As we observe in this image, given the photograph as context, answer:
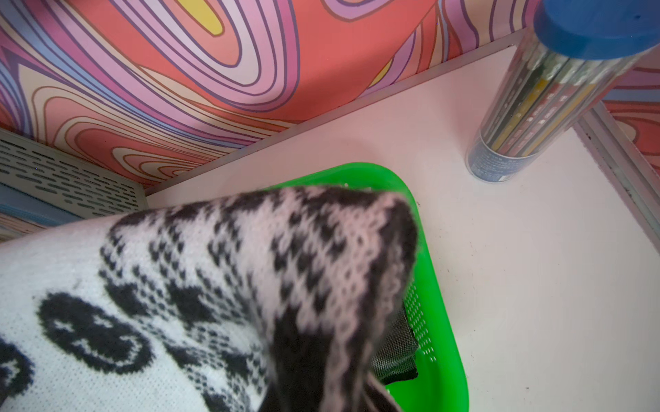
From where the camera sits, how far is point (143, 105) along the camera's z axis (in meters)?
0.37

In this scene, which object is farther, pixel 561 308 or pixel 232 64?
pixel 232 64

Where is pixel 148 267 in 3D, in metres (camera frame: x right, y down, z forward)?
(-0.076, 0.026, 0.102)

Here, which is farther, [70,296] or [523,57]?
[523,57]

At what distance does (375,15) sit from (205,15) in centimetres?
22.5

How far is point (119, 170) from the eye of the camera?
1.579ft

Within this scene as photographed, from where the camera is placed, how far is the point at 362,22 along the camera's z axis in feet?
1.07

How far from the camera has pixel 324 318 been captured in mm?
62

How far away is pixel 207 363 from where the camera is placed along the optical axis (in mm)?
138

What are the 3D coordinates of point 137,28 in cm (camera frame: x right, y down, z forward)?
(-22.6, -20.4, 28.4)

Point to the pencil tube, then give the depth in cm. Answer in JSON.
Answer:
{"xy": [528, 117], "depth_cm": 19.3}

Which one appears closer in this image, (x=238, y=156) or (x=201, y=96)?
(x=201, y=96)

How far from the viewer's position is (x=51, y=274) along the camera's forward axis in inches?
4.92

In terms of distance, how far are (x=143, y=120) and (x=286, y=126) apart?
24.4 cm

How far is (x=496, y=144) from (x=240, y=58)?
34.8cm

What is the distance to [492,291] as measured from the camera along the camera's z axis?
27.9 centimetres

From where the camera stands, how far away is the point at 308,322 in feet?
0.21

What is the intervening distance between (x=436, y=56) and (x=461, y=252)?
1.024 feet
